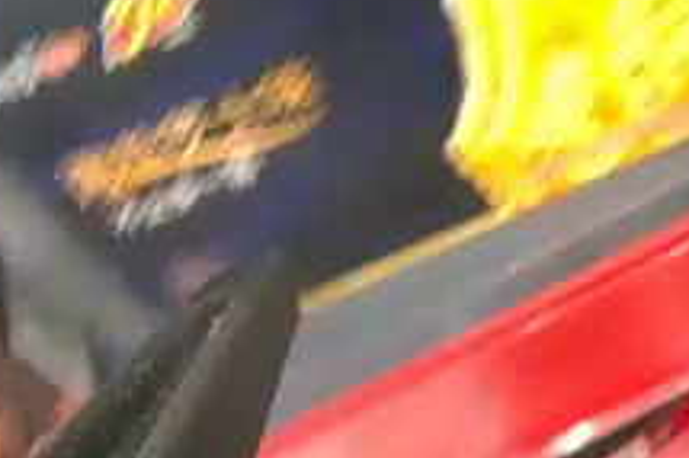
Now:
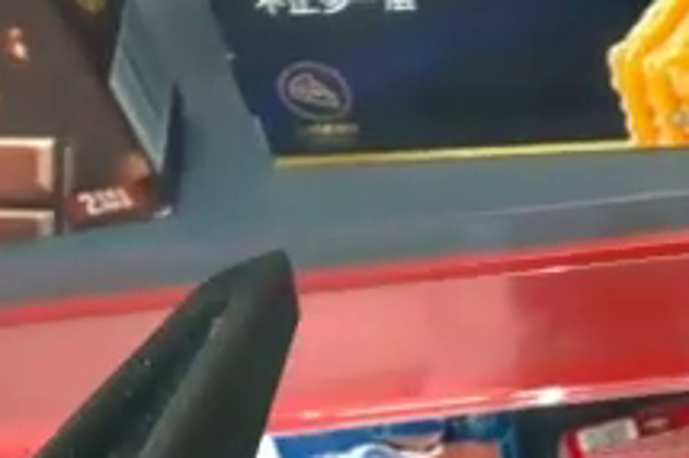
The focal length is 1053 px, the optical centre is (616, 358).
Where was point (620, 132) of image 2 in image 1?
[483, 210]
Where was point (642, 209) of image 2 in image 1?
[534, 272]
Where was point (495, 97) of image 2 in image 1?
[364, 223]
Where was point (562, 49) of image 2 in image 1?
[402, 159]
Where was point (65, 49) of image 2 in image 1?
out of view
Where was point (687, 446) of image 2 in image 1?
out of view
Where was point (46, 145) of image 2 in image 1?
out of view
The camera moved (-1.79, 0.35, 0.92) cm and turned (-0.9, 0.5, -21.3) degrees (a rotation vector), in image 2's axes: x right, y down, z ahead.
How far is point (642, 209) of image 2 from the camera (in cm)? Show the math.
Same point in image 1: (534, 272)
Lens distortion: small
With the camera's turn undone = (534, 272) rotated by (0.9, -0.5, 21.3) degrees = (565, 230)
Parallax in x = 565 − 642 = -77 px
Pixels from centre = 565 − 616 = -51 px
Depth = (focal length × move right − pixels from centre × move ahead) / parallax = (1053 × (-1.79) − (-51) × 0.92) / (-77) = (-1884.87 − (-46.92)) / (-77) = -1837.95 / (-77) = 23.9 cm
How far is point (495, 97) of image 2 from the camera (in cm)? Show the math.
Same point in image 1: (364, 223)
Lens distortion: small
With the camera's turn undone = (364, 223) rotated by (0.9, -0.5, 21.3) degrees = (423, 122)
Parallax in x = 423 − 495 = -72 px
Pixels from centre = 423 − 616 = -193 px
Depth = (focal length × move right − pixels from centre × move ahead) / parallax = (1053 × (-1.79) − (-193) × 0.92) / (-72) = (-1884.87 − (-177.56)) / (-72) = -1707.31 / (-72) = 23.7 cm
